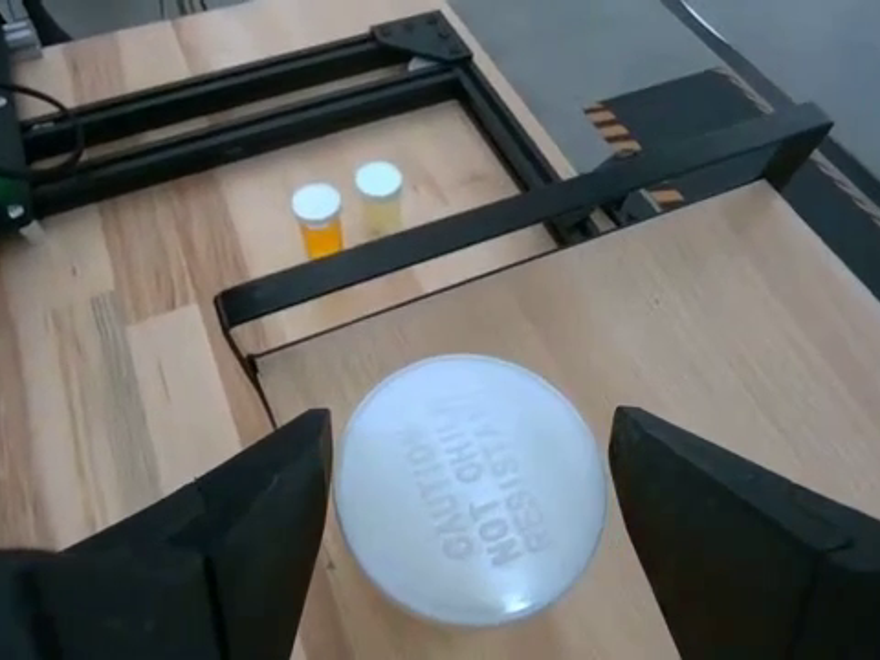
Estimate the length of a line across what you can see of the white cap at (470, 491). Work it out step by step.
Actual size ≈ 4.5 cm
Edge pixels: (334, 491), (605, 491)
Size in the image = 605 - 334 = 271 px
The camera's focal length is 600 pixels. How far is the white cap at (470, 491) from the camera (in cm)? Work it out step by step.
Distance = focal length * actual size / size in the image = 600 * 4.5 / 271 = 10.0 cm
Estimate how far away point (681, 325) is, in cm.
19.0
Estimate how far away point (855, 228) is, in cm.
149.6
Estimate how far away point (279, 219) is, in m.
0.395
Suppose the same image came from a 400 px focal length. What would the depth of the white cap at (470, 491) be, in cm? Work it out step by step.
Distance = focal length * actual size / size in the image = 400 * 4.5 / 271 = 6.6 cm
